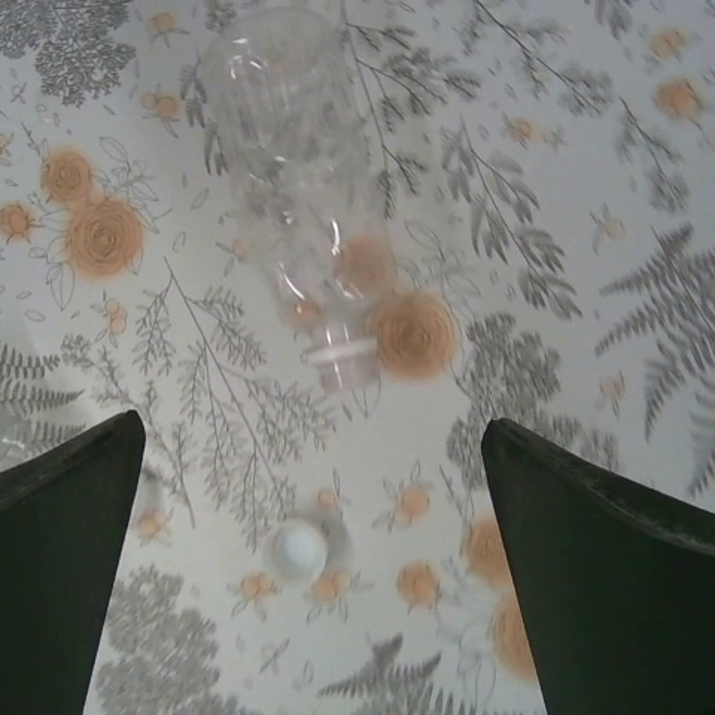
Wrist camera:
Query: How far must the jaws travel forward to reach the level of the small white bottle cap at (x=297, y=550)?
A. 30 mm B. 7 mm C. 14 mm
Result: A
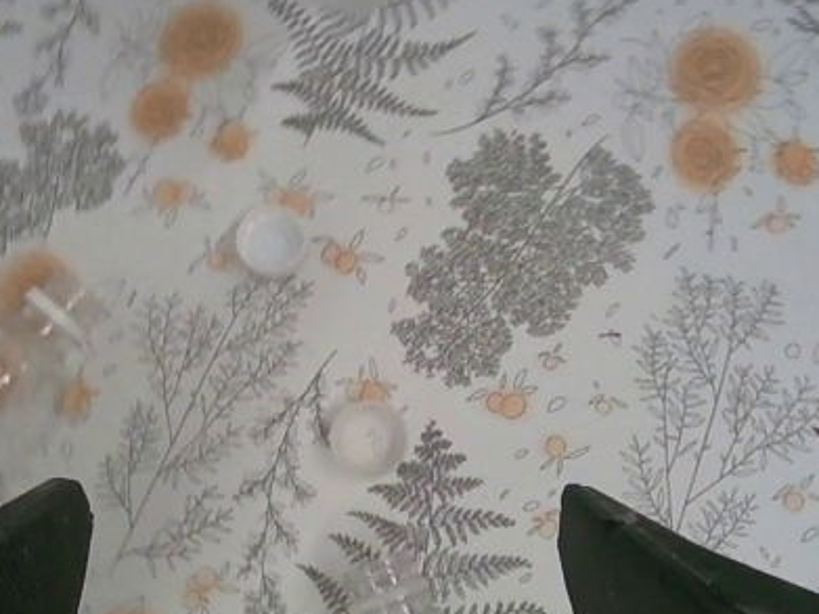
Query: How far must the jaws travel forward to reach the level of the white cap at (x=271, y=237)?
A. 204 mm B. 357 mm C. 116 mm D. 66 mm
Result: A
